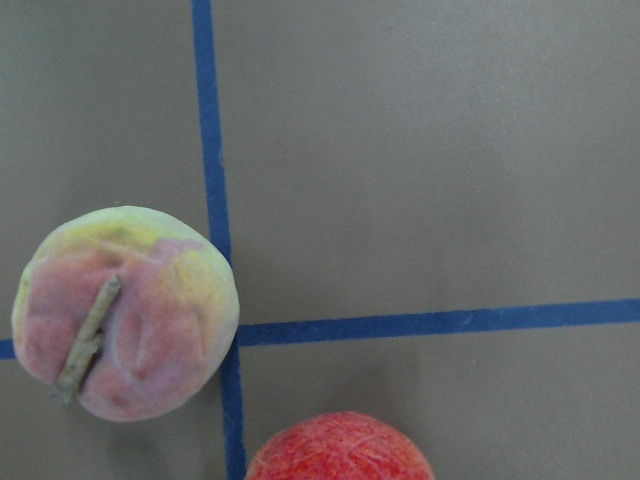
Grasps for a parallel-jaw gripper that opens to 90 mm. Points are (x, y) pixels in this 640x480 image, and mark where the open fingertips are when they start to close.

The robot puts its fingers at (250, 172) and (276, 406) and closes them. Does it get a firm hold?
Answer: No

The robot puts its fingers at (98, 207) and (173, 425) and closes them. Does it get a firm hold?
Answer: Yes

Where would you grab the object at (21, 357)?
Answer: [[122, 198], [158, 428]]

